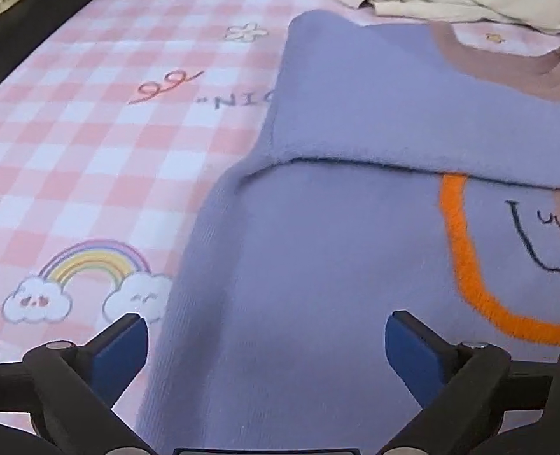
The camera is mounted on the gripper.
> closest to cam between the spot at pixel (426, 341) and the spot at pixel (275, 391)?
the spot at pixel (426, 341)
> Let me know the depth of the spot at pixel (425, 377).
11.5 cm
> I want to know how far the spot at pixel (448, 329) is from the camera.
20.4 cm
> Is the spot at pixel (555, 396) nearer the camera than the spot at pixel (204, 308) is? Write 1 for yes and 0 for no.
1
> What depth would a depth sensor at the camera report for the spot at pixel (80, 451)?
6.1 cm
